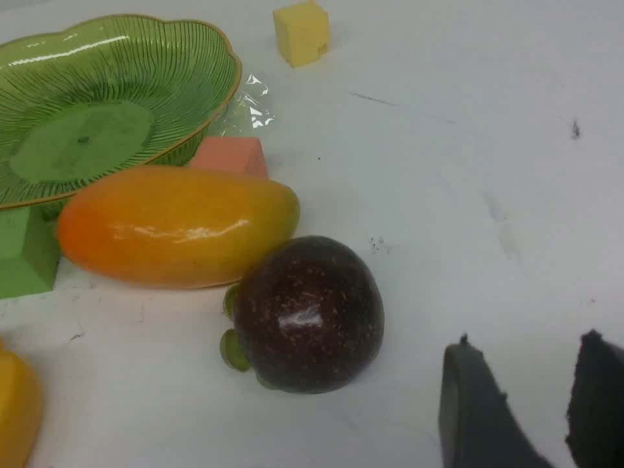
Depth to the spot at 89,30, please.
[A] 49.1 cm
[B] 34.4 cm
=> [A] 49.1 cm
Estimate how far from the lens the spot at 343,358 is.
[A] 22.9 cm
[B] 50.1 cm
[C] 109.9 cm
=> [A] 22.9 cm
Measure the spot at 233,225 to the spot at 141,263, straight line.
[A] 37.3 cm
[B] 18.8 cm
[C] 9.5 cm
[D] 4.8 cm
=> [D] 4.8 cm
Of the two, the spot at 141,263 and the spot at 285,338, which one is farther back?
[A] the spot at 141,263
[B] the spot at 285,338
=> [A] the spot at 141,263
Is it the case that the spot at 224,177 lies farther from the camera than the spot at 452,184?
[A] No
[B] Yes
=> [A] No
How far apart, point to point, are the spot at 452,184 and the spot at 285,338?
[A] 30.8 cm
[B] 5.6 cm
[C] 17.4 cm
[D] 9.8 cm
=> [C] 17.4 cm
